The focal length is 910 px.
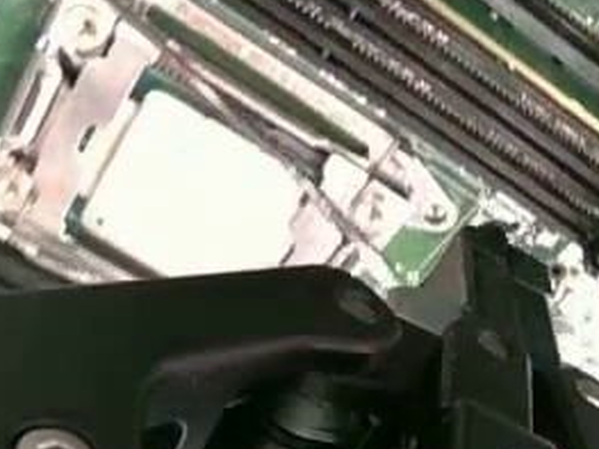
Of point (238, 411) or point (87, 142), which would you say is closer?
point (238, 411)

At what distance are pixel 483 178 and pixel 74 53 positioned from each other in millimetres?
88

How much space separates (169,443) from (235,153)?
0.109 m

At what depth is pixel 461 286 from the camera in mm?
140

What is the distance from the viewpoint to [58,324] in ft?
0.291

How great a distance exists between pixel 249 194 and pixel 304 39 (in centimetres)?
3.7

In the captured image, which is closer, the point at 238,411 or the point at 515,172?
the point at 238,411

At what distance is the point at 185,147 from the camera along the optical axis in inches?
7.85

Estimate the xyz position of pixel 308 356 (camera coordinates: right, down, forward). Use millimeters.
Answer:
(1, 15, 103)

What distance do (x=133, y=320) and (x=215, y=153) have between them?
0.108m

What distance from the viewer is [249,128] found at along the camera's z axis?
0.197 metres

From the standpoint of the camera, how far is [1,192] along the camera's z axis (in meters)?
0.218

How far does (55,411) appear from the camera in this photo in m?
0.078

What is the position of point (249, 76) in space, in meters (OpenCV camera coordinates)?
(-0.010, -0.030, 0.193)

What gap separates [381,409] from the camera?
0.362ft

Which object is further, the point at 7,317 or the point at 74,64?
the point at 74,64

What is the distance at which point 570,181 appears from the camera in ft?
0.622

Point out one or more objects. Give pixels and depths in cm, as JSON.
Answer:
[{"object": "cpu", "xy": [185, 185], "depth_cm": 20.5}]
